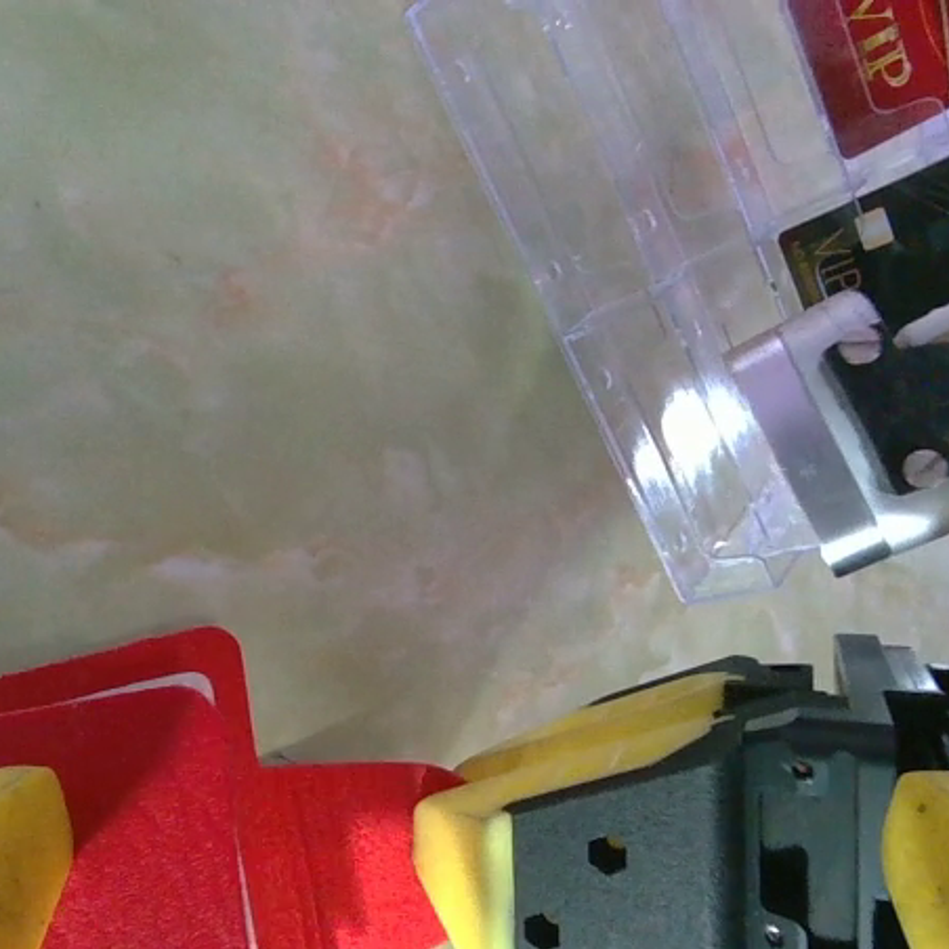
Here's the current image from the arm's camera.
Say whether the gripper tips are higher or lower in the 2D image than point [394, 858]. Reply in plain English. In the 2D image, the gripper tips appear higher than point [394, 858].
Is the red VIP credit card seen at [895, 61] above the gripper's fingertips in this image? Yes.
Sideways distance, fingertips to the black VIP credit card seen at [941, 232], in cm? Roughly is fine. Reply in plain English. Relative to the jaws, the side-to-side position of the black VIP credit card seen at [941, 232] is 14 centimeters right.
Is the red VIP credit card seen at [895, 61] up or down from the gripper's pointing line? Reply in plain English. To aim directly at the red VIP credit card seen at [895, 61], the end effector must shift, in its own frame, up.
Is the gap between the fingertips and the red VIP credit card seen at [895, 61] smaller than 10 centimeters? no
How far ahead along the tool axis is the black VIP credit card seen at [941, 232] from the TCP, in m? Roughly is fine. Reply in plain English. The forward distance from the fingertips along the tool axis to the black VIP credit card seen at [941, 232] is 0.19 meters.
